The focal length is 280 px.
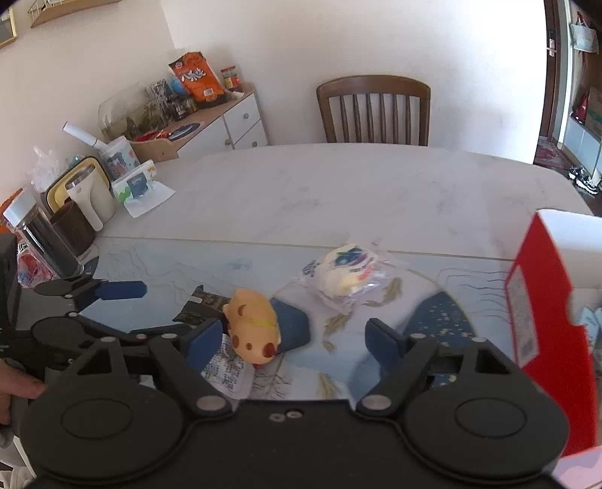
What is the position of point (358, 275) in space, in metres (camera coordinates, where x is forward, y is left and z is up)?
(0.259, -0.059, -0.017)

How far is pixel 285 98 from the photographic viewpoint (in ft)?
3.53

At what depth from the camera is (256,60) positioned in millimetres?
965

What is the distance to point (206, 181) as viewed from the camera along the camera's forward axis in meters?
0.55

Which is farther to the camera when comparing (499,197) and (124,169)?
(124,169)

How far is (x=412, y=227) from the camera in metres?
0.35

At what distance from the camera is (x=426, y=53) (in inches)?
30.03

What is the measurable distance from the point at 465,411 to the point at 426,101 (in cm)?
110.4

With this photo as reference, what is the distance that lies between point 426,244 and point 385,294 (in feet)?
0.31

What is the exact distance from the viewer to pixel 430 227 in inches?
13.42

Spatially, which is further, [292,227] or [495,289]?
[292,227]

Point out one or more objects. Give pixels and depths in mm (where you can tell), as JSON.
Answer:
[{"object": "cluttered sideboard", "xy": [188, 124], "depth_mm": 839}, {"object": "yellow spotted toy", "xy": [256, 327], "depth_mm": 242}, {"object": "red box", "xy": [545, 301]}]

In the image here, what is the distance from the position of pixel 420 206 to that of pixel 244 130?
89.2cm

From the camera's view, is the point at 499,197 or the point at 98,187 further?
the point at 98,187

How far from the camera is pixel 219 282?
349mm

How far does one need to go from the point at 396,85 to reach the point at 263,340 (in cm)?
104.0

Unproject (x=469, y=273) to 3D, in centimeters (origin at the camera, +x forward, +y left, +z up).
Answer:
(28.0, -20.2, -1.9)

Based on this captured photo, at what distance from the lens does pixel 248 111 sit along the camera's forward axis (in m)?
1.05
